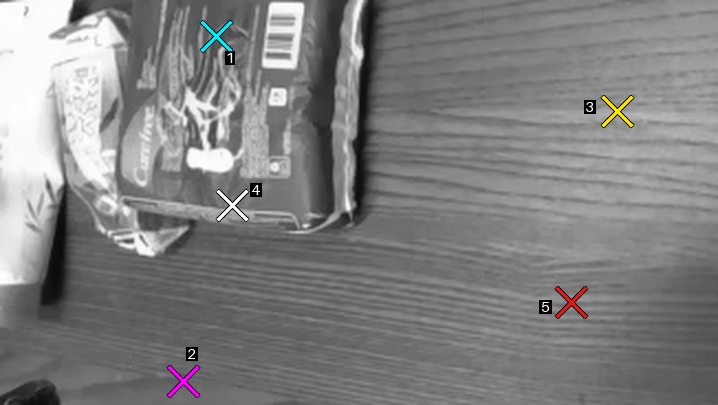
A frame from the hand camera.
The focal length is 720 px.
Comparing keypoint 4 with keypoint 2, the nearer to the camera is keypoint 4.
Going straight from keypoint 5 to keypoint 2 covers 9.4 inches.
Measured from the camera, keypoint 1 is 14.3 inches away.
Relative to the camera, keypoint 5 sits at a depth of 13.6 inches.
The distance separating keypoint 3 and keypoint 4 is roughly 7.7 inches.
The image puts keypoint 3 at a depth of 13.2 inches.
